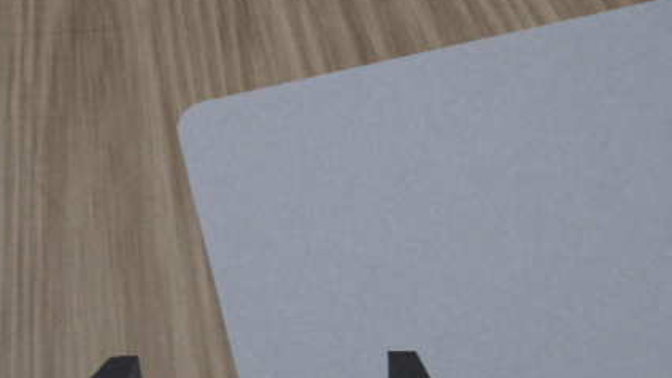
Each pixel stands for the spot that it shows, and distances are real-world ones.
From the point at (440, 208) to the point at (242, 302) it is 8.2 centimeters.
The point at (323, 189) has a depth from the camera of 26.6 centimeters.
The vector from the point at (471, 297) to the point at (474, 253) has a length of 1.8 centimeters.
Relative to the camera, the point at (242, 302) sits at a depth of 24.0 centimeters.
